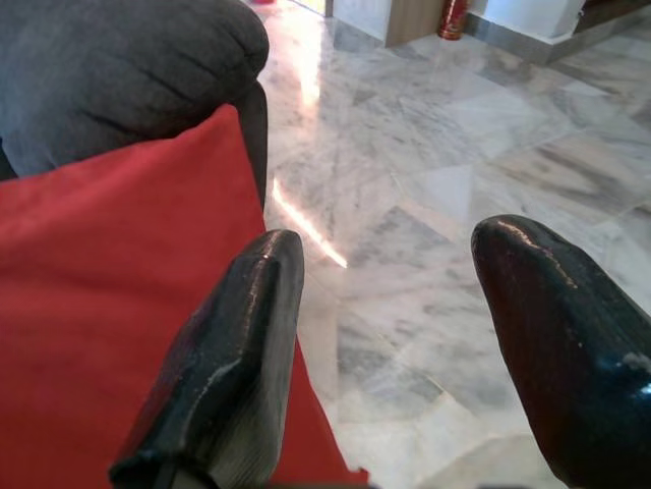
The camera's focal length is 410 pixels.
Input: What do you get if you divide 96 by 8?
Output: 12
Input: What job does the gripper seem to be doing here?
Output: Unclear; the gripper is open and empty
Input: Please tell me the depth of the spot seen at <103, 265> as seen from the camera. Measure in cm.
Output: 30.9 centimetres
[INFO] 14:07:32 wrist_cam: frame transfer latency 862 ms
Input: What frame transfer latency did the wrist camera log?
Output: 862 ms
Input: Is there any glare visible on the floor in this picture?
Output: Yes, bright light is reflecting off the shiny floor.
Input: Of the surface at <126, 208> and the surface at <283, 210>, which is a longer way from the camera?
Output: the surface at <283, 210>
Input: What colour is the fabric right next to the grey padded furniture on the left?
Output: Red
